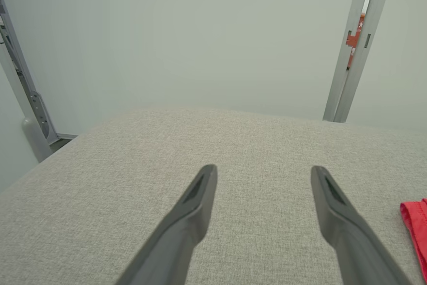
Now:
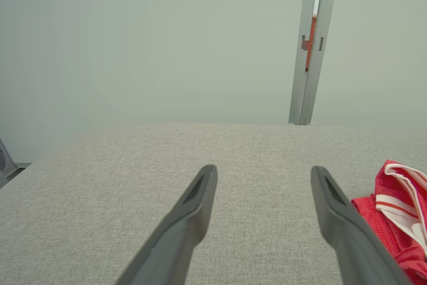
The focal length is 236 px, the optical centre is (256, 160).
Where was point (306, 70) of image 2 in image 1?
[347, 68]
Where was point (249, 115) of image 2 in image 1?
[283, 108]
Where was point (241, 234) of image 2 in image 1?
[285, 224]
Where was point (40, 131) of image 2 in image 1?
[82, 105]
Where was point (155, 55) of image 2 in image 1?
[198, 40]
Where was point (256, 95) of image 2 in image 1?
[294, 88]
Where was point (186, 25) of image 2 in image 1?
[232, 12]
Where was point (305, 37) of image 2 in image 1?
[351, 32]
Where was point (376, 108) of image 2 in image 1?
[417, 113]
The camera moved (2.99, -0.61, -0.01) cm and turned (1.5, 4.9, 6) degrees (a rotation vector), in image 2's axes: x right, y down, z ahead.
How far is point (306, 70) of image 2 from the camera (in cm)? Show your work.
Match in image 1: (347, 68)
Lens distortion: small
Corrected for the turn = (347, 68) rotated by (-1.5, -4.9, -6) degrees = (314, 70)
Shift in x = 314 - 306 = 8 px, too small to triangulate
Depth ≈ 70.0 cm
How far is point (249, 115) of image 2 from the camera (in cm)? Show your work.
Match in image 1: (283, 108)
Lens distortion: small
Corrected for the turn = (283, 108) rotated by (-1.5, -4.9, -6) degrees = (257, 113)
Shift in x = 257 - 249 = 8 px, too small to triangulate
Depth ≈ 76.3 cm
